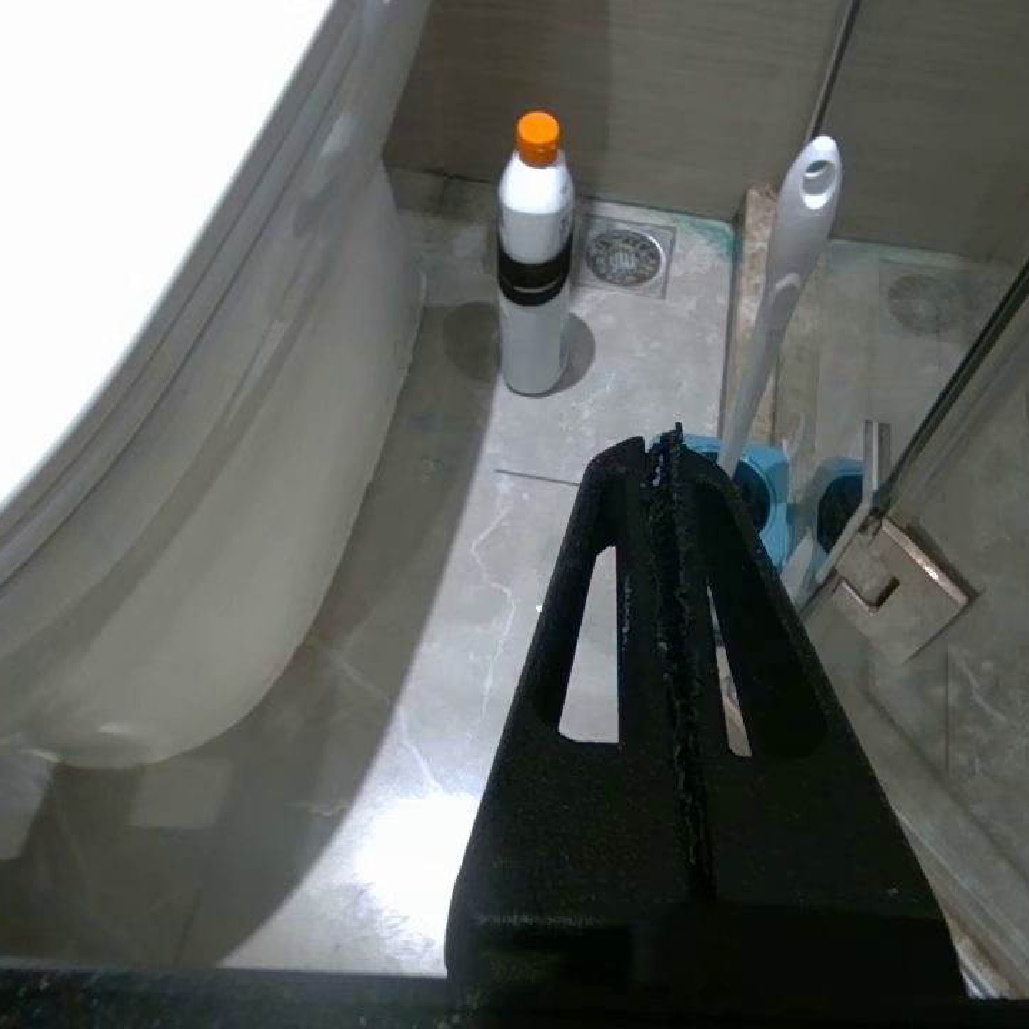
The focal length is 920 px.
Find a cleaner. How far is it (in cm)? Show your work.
Pixel: (535, 257)
Endpoints: (496, 253), (570, 253)
Apparent size = 570 - 496 = 74 px
True size ~ 5.6 cm
Depth = focal length * true size / apparent size = 920 * 5.6 / 74 = 69.6 cm
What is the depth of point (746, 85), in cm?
80.1
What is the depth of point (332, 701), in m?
0.699
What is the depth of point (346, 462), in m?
0.719
